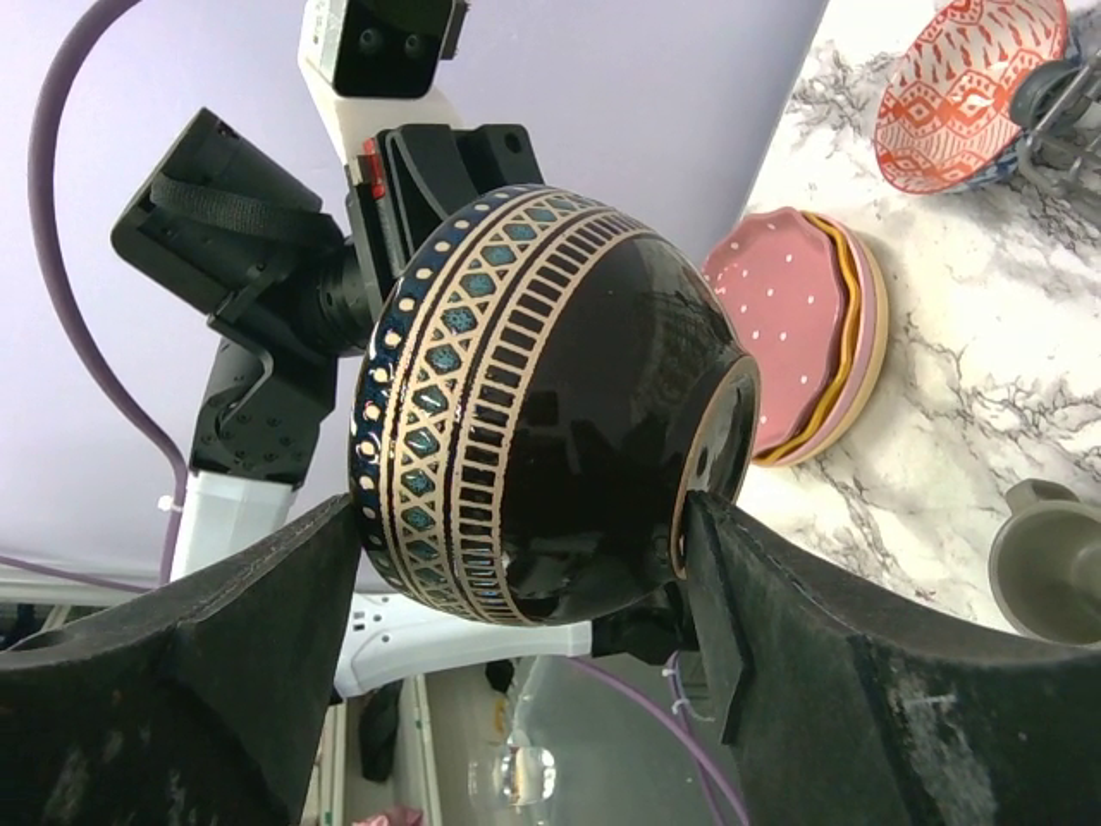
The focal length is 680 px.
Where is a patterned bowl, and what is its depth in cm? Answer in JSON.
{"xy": [559, 379], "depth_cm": 12.2}
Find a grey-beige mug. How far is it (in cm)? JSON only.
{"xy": [1045, 554], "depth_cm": 32.7}
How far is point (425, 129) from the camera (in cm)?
23.1
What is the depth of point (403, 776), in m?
2.372
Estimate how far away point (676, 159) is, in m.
0.677
